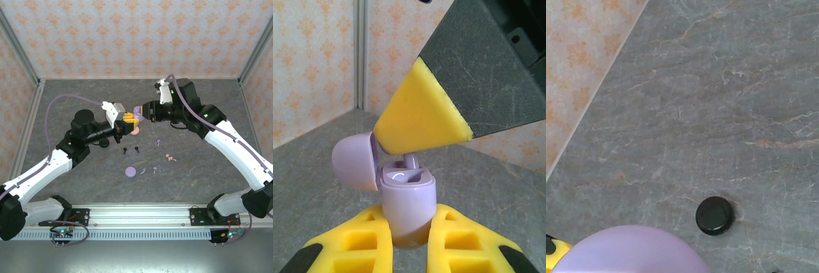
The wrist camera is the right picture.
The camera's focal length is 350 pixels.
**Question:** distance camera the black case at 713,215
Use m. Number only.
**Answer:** 0.428

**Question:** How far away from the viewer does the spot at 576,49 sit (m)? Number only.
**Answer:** 0.747

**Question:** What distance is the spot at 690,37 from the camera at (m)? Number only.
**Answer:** 0.627

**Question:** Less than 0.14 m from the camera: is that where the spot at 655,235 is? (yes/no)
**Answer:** Yes

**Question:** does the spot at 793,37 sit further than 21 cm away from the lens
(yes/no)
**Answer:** Yes

